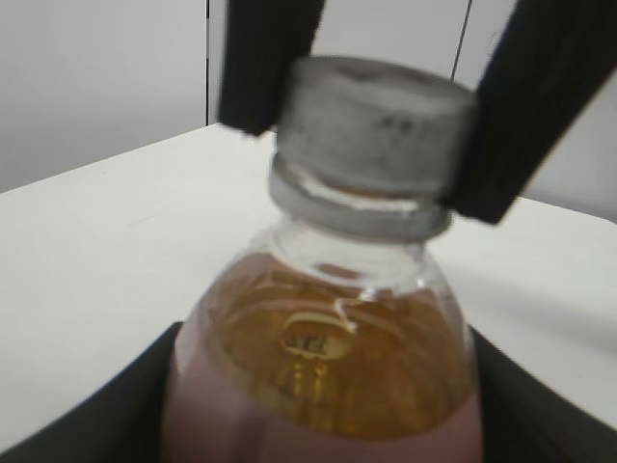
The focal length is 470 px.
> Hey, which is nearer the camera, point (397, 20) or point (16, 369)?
point (16, 369)
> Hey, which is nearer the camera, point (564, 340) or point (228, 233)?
point (564, 340)
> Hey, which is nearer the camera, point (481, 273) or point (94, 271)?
point (94, 271)
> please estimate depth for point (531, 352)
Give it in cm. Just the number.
34.9
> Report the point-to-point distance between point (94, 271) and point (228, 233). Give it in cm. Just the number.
12.5
